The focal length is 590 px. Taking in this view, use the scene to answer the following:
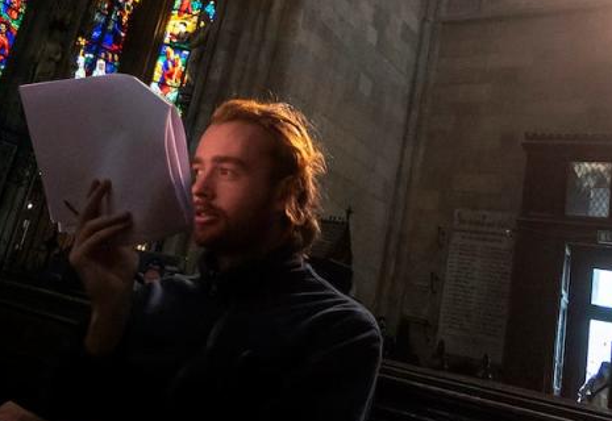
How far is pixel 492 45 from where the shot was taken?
8.23m

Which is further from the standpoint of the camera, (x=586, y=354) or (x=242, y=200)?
(x=586, y=354)

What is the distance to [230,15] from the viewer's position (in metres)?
6.44

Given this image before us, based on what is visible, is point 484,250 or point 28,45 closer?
point 484,250

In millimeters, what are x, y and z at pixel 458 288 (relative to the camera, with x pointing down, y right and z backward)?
(908, 1815, -7052)

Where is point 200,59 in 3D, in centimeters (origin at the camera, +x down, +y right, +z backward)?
(-174, -120, -675)

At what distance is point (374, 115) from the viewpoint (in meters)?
7.65

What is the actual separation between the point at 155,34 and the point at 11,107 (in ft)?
14.7

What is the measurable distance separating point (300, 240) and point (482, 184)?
6.91 meters

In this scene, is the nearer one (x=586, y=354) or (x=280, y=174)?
(x=280, y=174)

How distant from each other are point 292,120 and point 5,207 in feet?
39.9

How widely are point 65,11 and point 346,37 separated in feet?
25.8

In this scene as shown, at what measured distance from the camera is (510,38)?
8121mm

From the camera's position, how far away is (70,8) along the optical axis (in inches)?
486

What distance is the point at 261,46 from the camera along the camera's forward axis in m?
6.24

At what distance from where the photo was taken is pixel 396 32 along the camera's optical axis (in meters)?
8.07

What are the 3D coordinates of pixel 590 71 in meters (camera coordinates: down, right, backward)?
(-1.82, 3.72, -7.47)

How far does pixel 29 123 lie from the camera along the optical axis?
108 cm

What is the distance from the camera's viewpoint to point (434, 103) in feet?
27.5

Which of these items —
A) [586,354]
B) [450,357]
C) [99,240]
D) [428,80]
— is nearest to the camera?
[99,240]

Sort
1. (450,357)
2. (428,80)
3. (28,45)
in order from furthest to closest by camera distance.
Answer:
1. (28,45)
2. (428,80)
3. (450,357)

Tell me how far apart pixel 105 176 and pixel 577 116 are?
24.6ft

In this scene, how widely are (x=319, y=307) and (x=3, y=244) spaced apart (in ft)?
40.1
